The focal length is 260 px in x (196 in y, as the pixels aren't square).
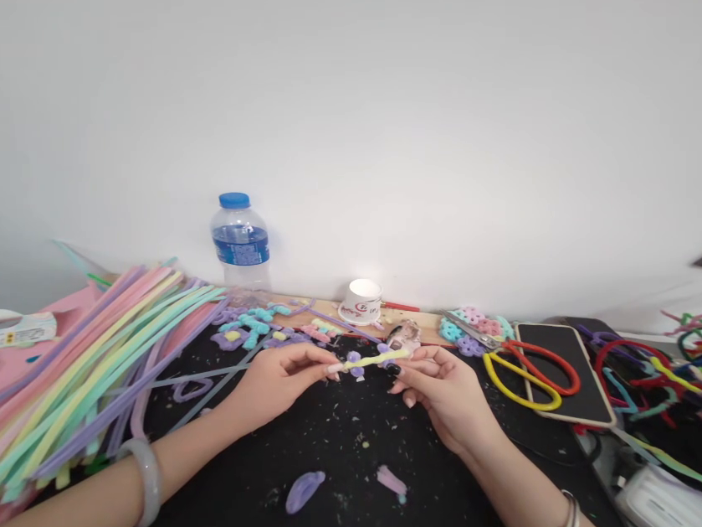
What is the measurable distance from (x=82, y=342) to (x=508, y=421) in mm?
486

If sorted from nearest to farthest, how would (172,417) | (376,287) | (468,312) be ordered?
(172,417), (376,287), (468,312)

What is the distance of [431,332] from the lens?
413mm

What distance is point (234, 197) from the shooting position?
0.298 metres

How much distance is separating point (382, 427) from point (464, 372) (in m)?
0.120

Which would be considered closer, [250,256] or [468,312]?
[250,256]

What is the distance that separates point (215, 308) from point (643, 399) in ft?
1.945

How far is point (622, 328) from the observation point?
1.371ft

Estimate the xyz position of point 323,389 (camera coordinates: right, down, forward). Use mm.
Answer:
(-33, 198, 312)

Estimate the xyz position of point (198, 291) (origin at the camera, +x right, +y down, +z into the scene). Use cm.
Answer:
(-23.7, 5.8, 41.6)

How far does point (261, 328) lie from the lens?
373mm

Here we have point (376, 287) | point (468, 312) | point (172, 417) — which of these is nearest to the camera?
point (172, 417)

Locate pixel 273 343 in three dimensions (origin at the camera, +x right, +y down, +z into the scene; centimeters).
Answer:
(-10.4, 14.5, 35.9)

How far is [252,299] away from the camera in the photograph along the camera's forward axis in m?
0.443

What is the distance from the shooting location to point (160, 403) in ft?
0.931

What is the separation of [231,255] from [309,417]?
26.1 centimetres

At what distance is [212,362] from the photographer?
33.1 centimetres

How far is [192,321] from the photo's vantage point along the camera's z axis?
382 millimetres

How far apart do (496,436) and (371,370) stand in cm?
15.5

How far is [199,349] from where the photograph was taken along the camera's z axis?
1.130 feet

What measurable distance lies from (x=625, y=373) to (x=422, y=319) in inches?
11.06

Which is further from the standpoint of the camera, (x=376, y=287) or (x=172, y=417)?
(x=376, y=287)

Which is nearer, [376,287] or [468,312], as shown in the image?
[376,287]
